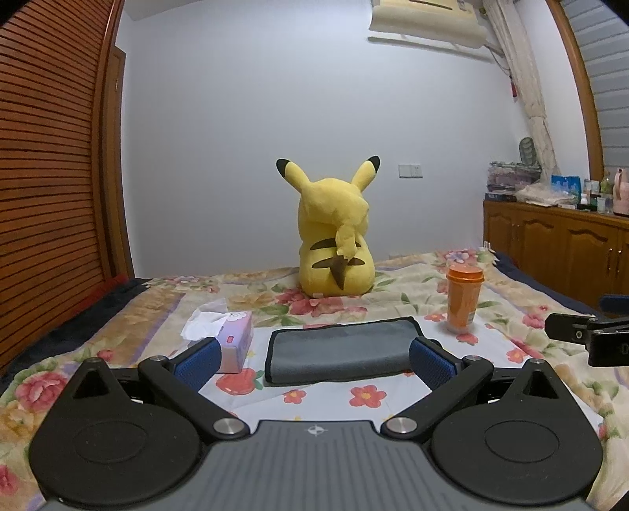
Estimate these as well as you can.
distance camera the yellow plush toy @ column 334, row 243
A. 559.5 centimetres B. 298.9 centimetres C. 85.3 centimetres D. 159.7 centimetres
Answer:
C
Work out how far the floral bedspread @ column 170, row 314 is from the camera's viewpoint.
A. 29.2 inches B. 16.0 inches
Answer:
A
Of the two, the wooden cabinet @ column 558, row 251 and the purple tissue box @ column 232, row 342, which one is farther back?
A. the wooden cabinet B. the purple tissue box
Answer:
A
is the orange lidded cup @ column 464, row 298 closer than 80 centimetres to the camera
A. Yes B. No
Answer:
A
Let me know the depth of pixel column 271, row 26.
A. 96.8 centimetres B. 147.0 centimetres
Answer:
B
